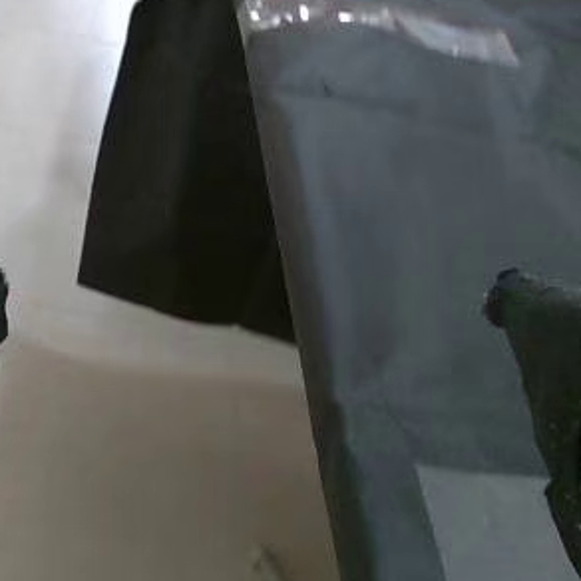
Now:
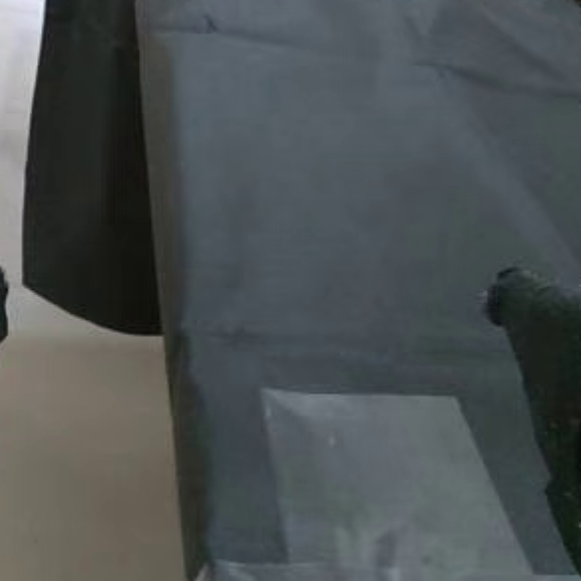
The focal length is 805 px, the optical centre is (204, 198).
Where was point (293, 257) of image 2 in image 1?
[428, 332]
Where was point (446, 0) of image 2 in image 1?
[549, 75]
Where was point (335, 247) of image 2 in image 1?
[466, 324]
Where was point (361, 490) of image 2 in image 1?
[519, 573]
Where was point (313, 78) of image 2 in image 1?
[427, 148]
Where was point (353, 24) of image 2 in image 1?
[458, 94]
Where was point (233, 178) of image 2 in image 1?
[364, 247]
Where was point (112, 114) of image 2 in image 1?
[188, 154]
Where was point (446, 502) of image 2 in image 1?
out of view
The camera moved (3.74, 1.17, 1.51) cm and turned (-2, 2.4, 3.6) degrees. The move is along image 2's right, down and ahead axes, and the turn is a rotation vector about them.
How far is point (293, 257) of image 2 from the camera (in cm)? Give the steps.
Same point in image 1: (428, 332)
Lens distortion: small
With the camera's turn undone = (428, 332) rotated by (2, -2.4, -3.6) degrees = (398, 289)
Shift in x = 398 - 293 = 105 px
Pixels from centre = 398 - 204 = 194 px
Depth = (focal length * move right - pixels from centre * move ahead) / shift = (805 * 3.74 - 194 * 1.51) / 105 = (3010.7 - 292.94) / 105 = 2717.76 / 105 = 25.9 cm
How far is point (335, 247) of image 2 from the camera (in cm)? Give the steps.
Same point in image 1: (466, 324)
Lens distortion: small
With the camera's turn undone = (466, 324) rotated by (2, -2.4, -3.6) degrees = (434, 279)
Shift in x = 434 - 335 = 99 px
Pixels from centre = 434 - 204 = 230 px
Depth = (focal length * move right - pixels from centre * move ahead) / shift = (805 * 3.74 - 230 * 1.51) / 99 = (3010.7 - 347.3) / 99 = 2663.4 / 99 = 26.9 cm
